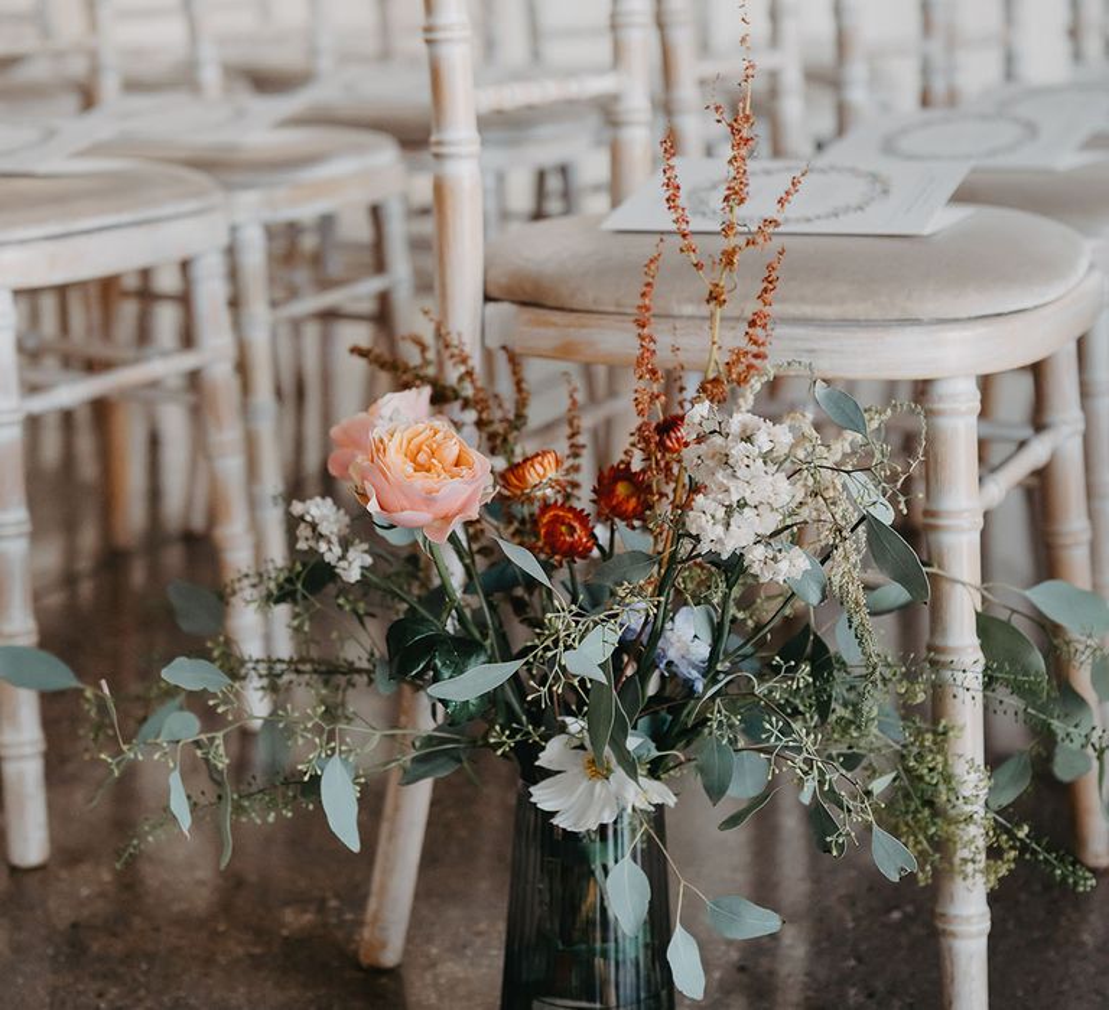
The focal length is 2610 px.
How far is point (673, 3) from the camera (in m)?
2.094
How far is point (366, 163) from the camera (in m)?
2.489
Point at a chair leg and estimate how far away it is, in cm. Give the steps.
Location: (227, 452)
Edge pixels: (205, 253), (257, 712)
Apparent size = sqrt((257 - 205)^2 + (712 - 253)^2) = 462 px
True size ≈ 38.9 cm
Depth = focal length * true size / apparent size = 2610 * 38.9 / 462 = 219.8 cm
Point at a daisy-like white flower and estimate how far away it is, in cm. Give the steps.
Location: (589, 787)
Edge pixels: (536, 762), (672, 805)
Apparent size = sqrt((672 - 536)^2 + (805 - 762)^2) = 143 px
True size ≈ 8.4 cm
Depth = focal length * true size / apparent size = 2610 * 8.4 / 143 = 153.3 cm
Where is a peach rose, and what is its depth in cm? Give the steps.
Location: (422, 478)
Edge pixels: (354, 460), (491, 495)
Apparent size = sqrt((491 - 354)^2 + (495 - 460)^2) = 141 px
True size ≈ 8.1 cm
Depth = focal length * true size / apparent size = 2610 * 8.1 / 141 = 149.9 cm
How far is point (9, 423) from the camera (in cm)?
191.6
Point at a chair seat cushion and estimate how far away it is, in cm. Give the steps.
Location: (810, 269)
Edge pixels: (485, 273), (1088, 269)
Apparent size = sqrt((1088 - 485)^2 + (273 - 269)^2) = 603 px
True size ≈ 38.4 cm
Depth = focal length * true size / apparent size = 2610 * 38.4 / 603 = 166.2 cm
